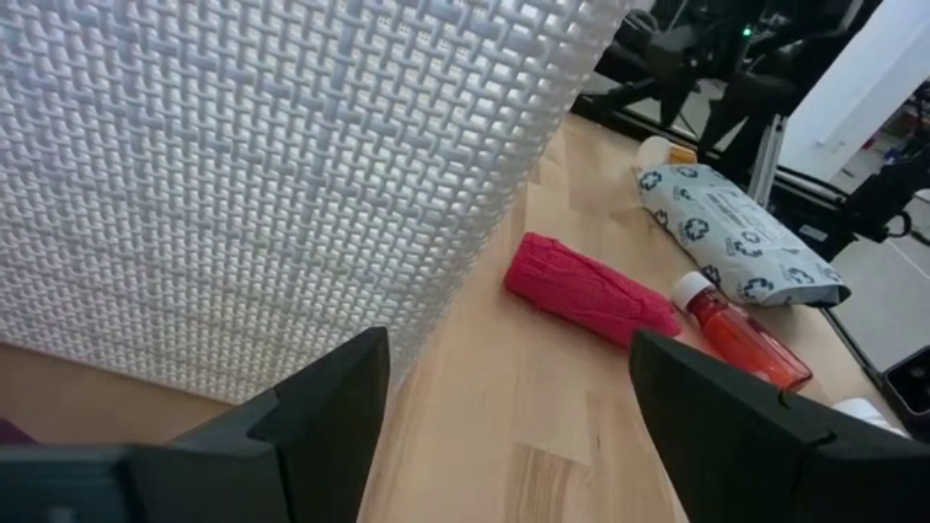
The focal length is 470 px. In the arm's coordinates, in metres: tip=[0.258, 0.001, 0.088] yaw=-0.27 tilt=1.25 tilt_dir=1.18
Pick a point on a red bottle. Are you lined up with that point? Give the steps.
Red bottle: at (741, 340)
Going straight down, the gripper lands: below the image
Error right in the image ≈ 0.242 m
Error up in the image ≈ 0.161 m
Image right, in the arm's axes = (cos(yaw), sin(yaw)) = (cos(-0.27), sin(-0.27)) = (0.964, -0.267)
Image up, in the arm's axes = (-sin(yaw), cos(yaw)) = (0.267, 0.964)
Move = error right × image right + error up × image up = 0.242 × (0.964, -0.267) + 0.161 × (0.267, 0.964) = (0.276, 0.091) m
Target = tip + move = (0.258, 0.001) + (0.276, 0.091) = (0.534, 0.092) m
Length of the move = √(0.276² + 0.091²) = 0.291 m
Lined up (within 0.02 m)? 0.291 ≥ 0.02, so no
